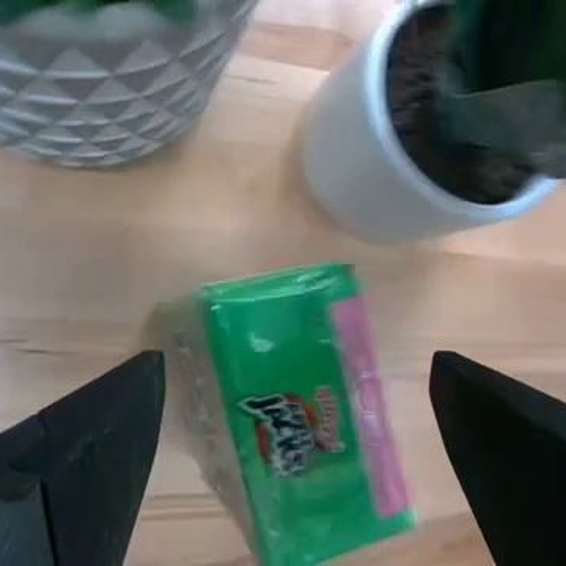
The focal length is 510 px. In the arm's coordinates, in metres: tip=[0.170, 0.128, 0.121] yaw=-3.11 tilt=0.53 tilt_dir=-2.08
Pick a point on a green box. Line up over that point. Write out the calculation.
Green box: at (301, 417)
Going straight down, the gripper lands at: (283, 372)
Offset right in the image ~ 0.005 m
Offset up in the image ~ -0.011 m
Image right, in the arm's axes = (cos(yaw), sin(yaw)) = (cos(-3.11), sin(-3.11)) = (-1.000, -0.032)
Image up, in the arm's axes = (-sin(yaw), cos(yaw)) = (0.032, -1.000)
Move = offset right * image right + offset up * image up = 0.005 * (-1.000, -0.032) + (-0.011) * (0.032, -1.000) = (-0.005, 0.011) m
Target = tip + move = (0.170, 0.128) + (-0.005, 0.011) = (0.165, 0.139) m
Length of the move = sqrt((-0.005)**2 + 0.011**2) = 0.012 m
Already lined up (within 0.02 m)? 0.012 < 0.02, so yes
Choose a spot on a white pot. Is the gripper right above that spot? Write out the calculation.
White pot: at (412, 150)
Going straight down, the gripper lands at: (283, 372)
Offset right in the image ~ 0.072 m
Offset up in the image ~ 0.082 m
Image right, in the arm's axes = (cos(yaw), sin(yaw)) = (cos(-3.11), sin(-3.11)) = (-1.000, -0.032)
Image up, in the arm's axes = (-sin(yaw), cos(yaw)) = (0.032, -1.000)
Move = offset right * image right + offset up * image up = 0.072 * (-1.000, -0.032) + 0.082 * (0.032, -1.000) = (-0.069, -0.084) m
Target = tip + move = (0.170, 0.128) + (-0.069, -0.084) = (0.101, 0.044) m
Length of the move = sqrt((-0.069)**2 + (-0.084)**2) = 0.109 m
Lined up (within 0.02 m)? 0.109 >= 0.02, so no
